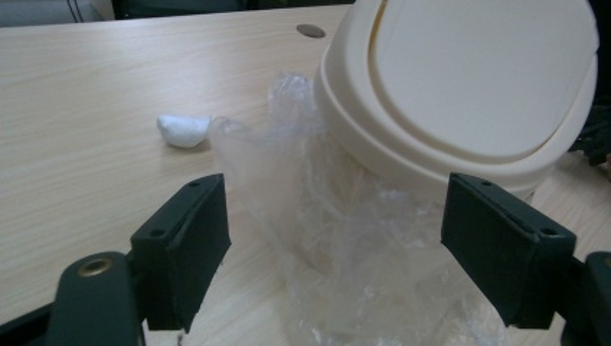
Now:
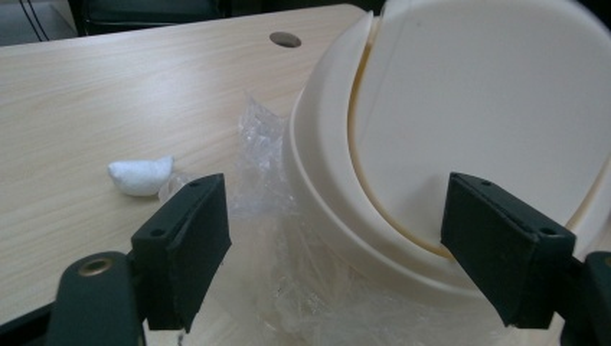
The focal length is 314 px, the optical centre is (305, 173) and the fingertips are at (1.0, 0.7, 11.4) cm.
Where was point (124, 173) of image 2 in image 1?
[171, 124]
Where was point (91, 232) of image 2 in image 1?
[141, 172]
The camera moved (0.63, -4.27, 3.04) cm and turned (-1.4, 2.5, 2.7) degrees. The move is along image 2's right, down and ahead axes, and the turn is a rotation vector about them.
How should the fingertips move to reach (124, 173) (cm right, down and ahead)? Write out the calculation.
In image 1: (171, 124)
Lens distortion: small
With the camera's turn undone = (171, 124) rotated by (1.4, -2.5, -2.7) degrees = (152, 122)
Disparity in y = 122 - 173 = -51 px
Pixels from centre = 122 - 173 = -51 px
Depth = (focal length · move down - pixels from centre · move ahead) / disparity = (314 · (-4.27) - (-51) · 3.04) / (-51) = (-1340.78 - (-155.04)) / (-51) = -1185.74 / (-51) = 23.2 cm
Right of the camera = (x - centre x) · depth / focal length = (124 - 305) · 23.2 / 314 = -13.4 cm
Down from the camera = (y - centre y) · depth / focal length = (173 - 173) · 23.2 / 314 = 0.0 cm
From the fingertips = (right, down, depth) - fingertips = (-13.4, 0.0, 23.2) - (1.0, 0.7, 11.4) = (-14.4, -0.7, 11.8) cm
Between the fingers? no
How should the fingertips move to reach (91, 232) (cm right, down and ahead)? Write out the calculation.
In image 1: (141, 172)
Lens distortion: small
With the camera's turn undone = (141, 172) rotated by (1.4, -2.5, -2.7) degrees = (123, 172)
Disparity in y = 172 - 232 = -60 px
Pixels from centre = 172 - 173 = -1 px
Depth = (focal length · move down - pixels from centre · move ahead) / disparity = (314 · (-4.27) - (-1) · 3.04) / (-60) = (-1340.78 - (-3.04)) / (-60) = -1337.74 / (-60) = 22.3 cm
Right of the camera ≈ -15.4 cm
Down from the camera ≈ 4.3 cm
From the fingertips = (right, down, depth) - fingertips = (-15.4, 4.3, 22.3) - (1.0, 0.7, 11.4) = (-16.4, 3.6, 10.9) cm
Between the fingers? no
